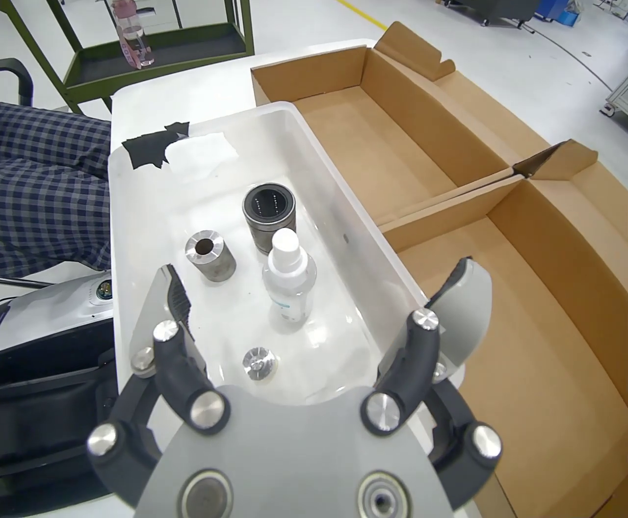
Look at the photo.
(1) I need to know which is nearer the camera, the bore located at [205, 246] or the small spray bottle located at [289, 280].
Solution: Looks like the small spray bottle.
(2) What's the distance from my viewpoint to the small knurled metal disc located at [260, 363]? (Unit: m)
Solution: Around 0.187 m.
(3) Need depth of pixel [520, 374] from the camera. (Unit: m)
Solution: 0.213 m from the camera.
